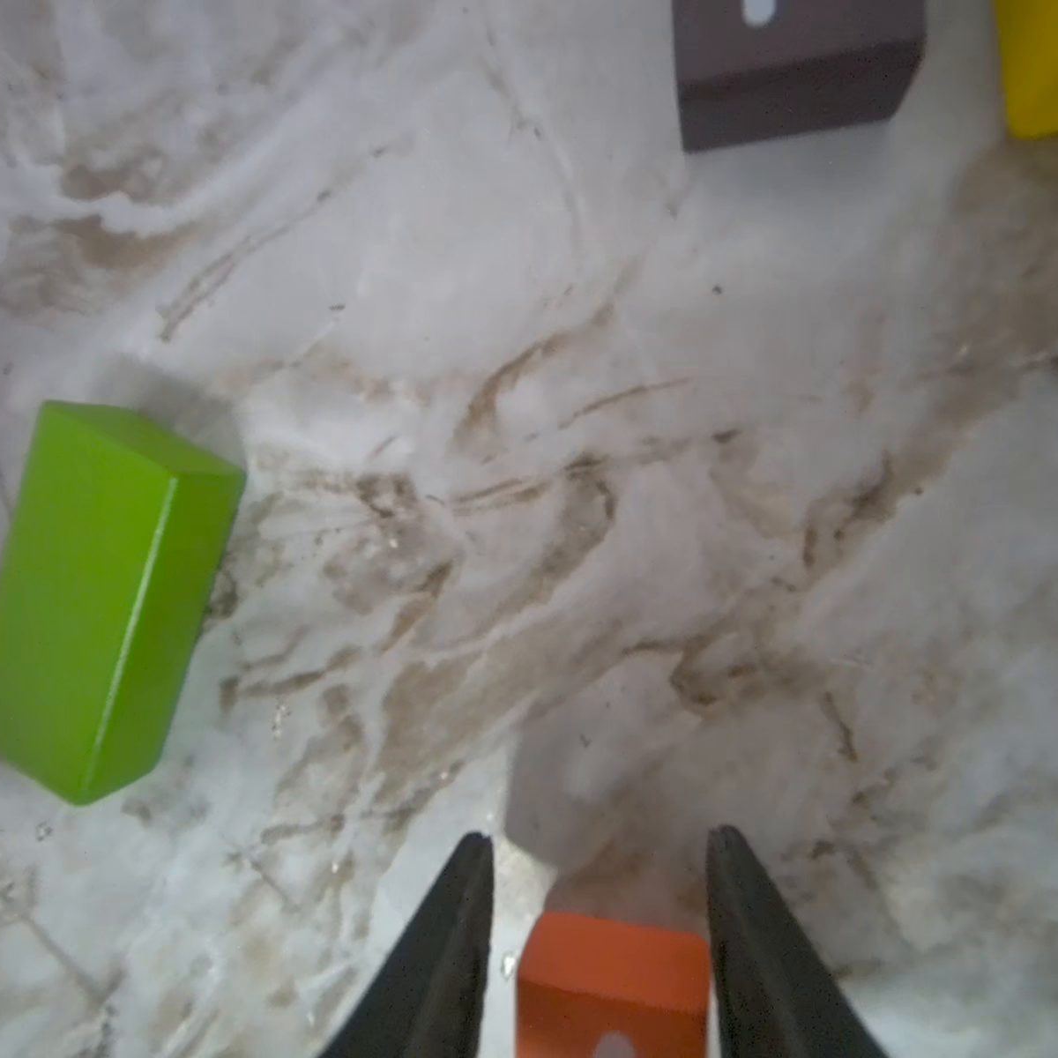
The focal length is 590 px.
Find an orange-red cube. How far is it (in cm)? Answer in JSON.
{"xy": [612, 982], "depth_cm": 8.1}
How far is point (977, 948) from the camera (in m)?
0.090
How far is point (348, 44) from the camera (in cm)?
9.9
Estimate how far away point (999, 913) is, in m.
0.089
